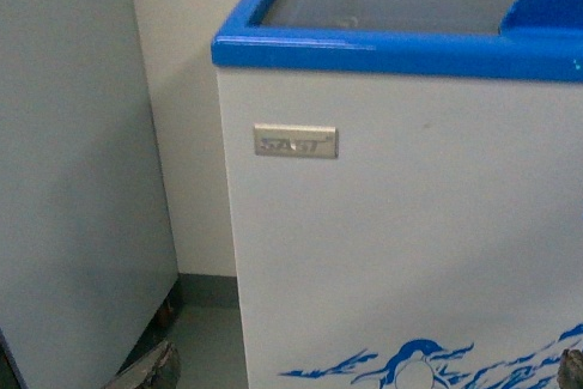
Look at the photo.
the fridge at (467,163) lateral position vs fingertips = Right: 11cm.
